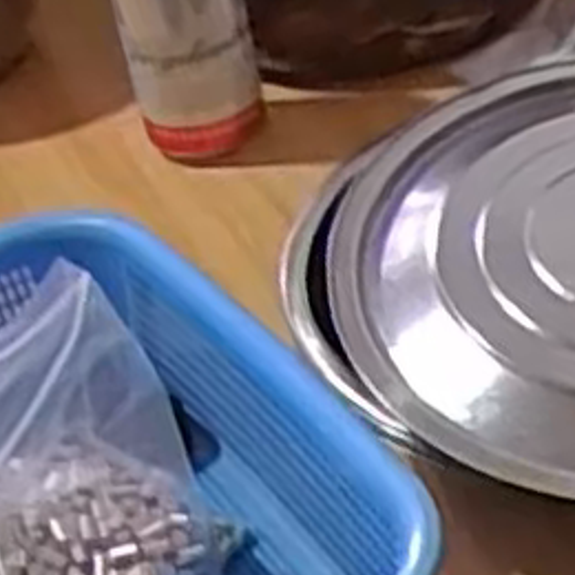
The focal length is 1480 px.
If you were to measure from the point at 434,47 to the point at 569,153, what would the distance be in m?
0.278

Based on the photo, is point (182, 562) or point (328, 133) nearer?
point (182, 562)

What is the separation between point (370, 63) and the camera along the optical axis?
85.0 centimetres

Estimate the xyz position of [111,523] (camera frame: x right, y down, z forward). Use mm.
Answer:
(-60, 81, 513)

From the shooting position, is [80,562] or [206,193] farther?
[206,193]

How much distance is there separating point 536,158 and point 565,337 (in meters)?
0.100

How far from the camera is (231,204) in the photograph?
784 mm

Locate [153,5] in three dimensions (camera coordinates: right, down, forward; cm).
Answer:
(-6.5, -13.8, 75.2)

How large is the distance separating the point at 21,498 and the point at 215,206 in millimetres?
309

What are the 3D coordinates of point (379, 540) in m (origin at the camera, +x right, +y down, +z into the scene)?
(0.032, 0.090, 0.519)

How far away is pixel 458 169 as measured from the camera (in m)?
0.593

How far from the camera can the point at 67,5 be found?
0.986 meters

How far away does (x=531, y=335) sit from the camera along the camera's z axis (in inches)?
19.97

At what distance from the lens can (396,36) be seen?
2.706 feet

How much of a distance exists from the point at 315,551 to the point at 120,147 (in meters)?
0.333

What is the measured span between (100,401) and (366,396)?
0.090m

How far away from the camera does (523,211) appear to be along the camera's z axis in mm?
564

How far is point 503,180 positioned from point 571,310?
0.085 meters

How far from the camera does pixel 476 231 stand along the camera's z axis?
0.554 m

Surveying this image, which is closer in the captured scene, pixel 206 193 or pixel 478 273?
pixel 478 273

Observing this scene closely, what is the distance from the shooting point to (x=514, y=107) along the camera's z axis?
0.598m
